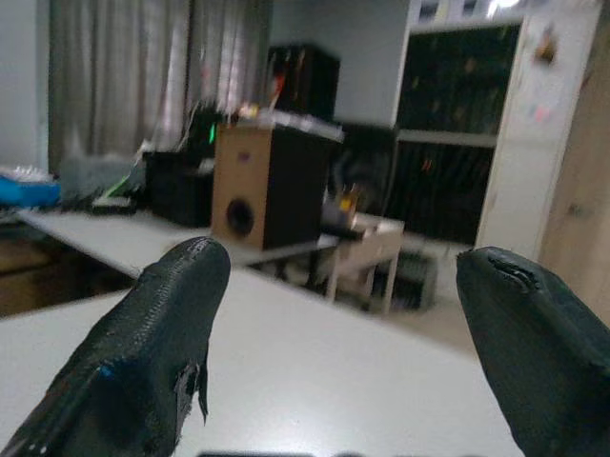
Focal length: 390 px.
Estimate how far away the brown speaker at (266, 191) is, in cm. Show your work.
Real size ≈ 31.8 cm
Endpoints: (256, 247), (279, 128)
Size in pixels = √((279 - 256)² + (247 - 128)²) = 121 px
Depth = focal length · real size / size in pixels = 390 · 31.8 / 121 = 102.5 cm
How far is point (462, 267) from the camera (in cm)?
9.8
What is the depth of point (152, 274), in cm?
7.5
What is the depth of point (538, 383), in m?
0.069
